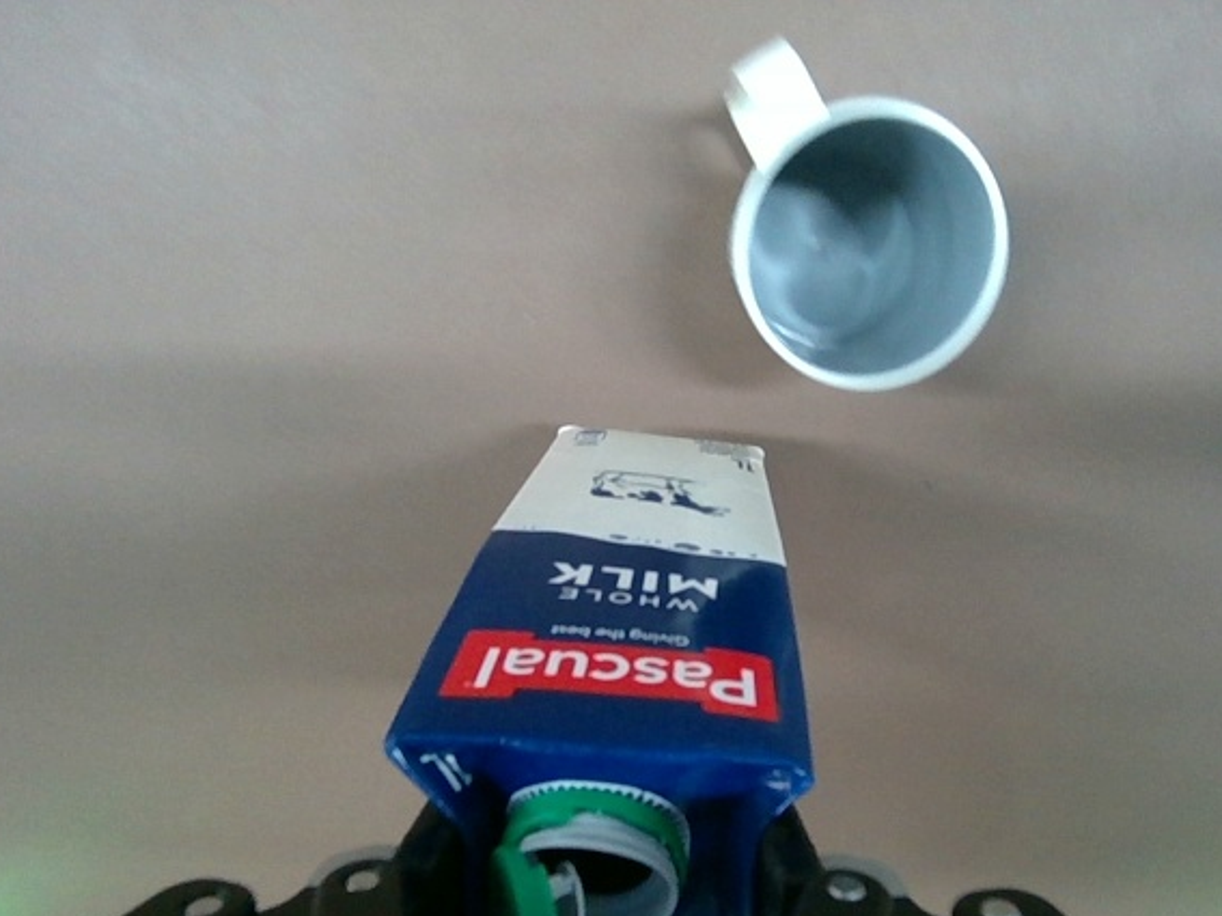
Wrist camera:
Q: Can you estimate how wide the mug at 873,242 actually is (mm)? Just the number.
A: 80
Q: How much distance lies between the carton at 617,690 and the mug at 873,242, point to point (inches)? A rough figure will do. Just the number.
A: 10
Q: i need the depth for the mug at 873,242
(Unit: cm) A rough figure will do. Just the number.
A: 33
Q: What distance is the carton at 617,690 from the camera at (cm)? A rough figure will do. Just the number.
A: 14
